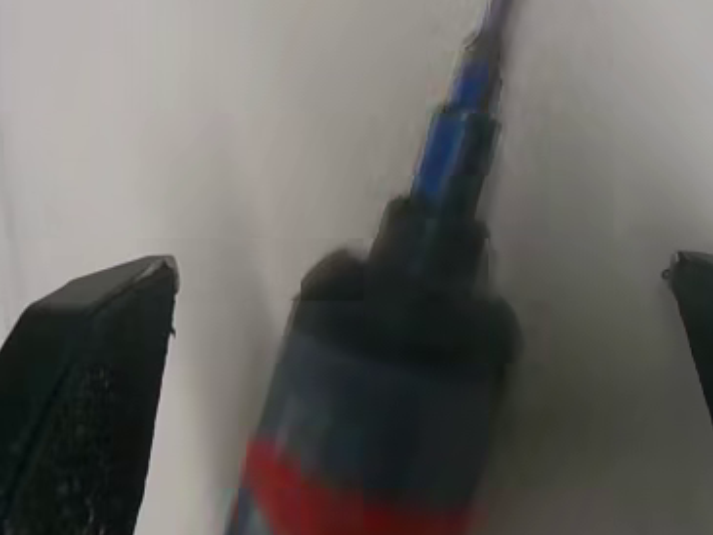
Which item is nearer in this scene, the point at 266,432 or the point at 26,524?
the point at 26,524

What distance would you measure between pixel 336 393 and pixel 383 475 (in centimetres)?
1.1

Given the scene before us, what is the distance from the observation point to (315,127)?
0.454 ft

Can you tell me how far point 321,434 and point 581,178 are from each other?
0.176 ft

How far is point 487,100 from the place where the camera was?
0.381 feet

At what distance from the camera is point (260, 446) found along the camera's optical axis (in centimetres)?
10.0

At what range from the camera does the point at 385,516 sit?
0.296ft

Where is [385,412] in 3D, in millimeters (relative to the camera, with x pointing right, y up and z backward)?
(3, -16, -89)

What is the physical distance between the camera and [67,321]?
73 millimetres

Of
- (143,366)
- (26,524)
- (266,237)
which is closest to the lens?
(26,524)

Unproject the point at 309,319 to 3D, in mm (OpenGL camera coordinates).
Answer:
(-6, -6, -96)

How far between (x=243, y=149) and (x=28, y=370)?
8.7 cm

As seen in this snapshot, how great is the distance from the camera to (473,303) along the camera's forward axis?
3.65 inches

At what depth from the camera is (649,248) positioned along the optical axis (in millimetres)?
109

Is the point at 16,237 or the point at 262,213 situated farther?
the point at 16,237

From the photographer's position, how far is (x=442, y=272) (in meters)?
0.092

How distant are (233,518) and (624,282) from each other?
0.205ft

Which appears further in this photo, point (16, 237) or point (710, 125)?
point (16, 237)

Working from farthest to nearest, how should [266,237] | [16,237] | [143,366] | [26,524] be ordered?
[16,237] → [266,237] → [143,366] → [26,524]

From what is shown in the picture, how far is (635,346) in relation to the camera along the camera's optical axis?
108 mm

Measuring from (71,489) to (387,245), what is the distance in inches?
1.78

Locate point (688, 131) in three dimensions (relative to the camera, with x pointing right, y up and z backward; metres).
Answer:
(0.047, 0.019, -0.108)
